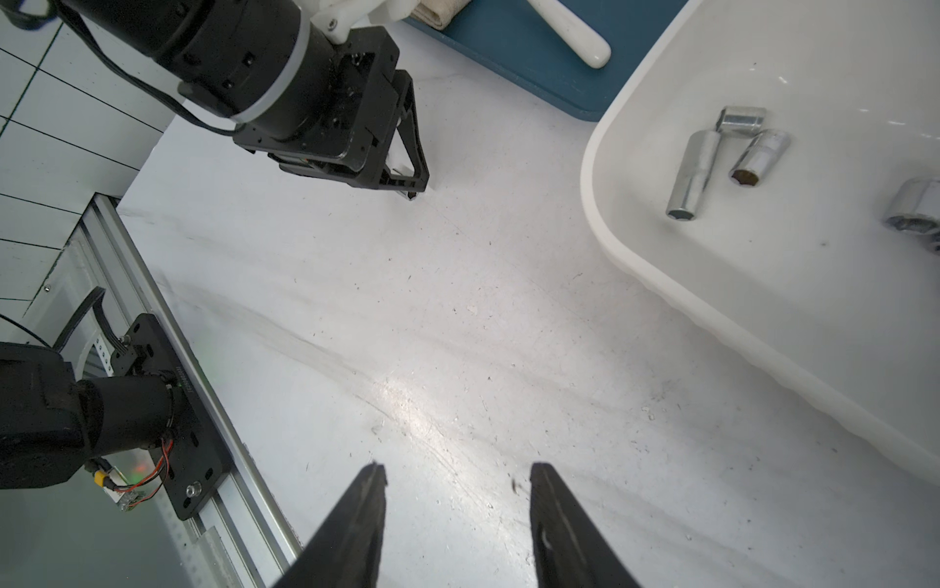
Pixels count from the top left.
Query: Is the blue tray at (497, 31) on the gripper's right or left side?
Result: right
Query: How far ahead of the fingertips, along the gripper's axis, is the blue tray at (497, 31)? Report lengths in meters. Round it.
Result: 0.27 meters
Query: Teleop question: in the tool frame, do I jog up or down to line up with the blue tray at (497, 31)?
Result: up
